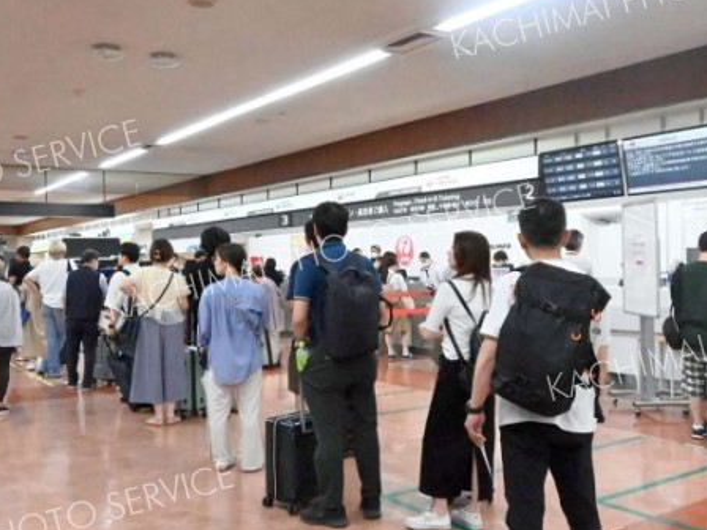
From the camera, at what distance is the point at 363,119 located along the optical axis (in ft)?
26.5

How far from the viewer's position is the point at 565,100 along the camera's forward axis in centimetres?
680

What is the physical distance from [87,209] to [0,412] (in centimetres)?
621

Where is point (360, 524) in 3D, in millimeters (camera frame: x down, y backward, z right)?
(1257, -3417, 33)

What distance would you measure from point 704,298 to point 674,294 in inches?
9.0

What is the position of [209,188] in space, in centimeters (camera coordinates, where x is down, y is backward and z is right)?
(-134, -1231, -253)

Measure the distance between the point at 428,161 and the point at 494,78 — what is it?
2705 millimetres

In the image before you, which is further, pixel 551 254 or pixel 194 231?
pixel 194 231

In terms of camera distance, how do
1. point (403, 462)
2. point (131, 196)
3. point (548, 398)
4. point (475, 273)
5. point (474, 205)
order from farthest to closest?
point (131, 196) > point (474, 205) > point (403, 462) > point (475, 273) > point (548, 398)

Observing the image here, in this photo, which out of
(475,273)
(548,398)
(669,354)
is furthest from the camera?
(669,354)

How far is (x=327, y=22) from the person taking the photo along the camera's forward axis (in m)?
4.77

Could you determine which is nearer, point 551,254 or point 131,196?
point 551,254

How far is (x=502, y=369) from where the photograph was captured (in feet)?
7.19

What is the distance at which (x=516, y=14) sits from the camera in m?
4.78

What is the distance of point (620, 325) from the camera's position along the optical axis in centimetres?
717

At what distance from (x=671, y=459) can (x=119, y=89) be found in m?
5.28

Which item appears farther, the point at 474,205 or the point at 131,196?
the point at 131,196

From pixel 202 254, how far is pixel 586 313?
436 centimetres

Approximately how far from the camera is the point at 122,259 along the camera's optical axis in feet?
20.6

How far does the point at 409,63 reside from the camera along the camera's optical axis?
5863mm

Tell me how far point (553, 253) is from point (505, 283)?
18cm

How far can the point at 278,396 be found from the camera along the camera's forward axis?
672 cm

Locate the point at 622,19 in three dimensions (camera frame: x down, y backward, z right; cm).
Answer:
(-170, -497, 186)
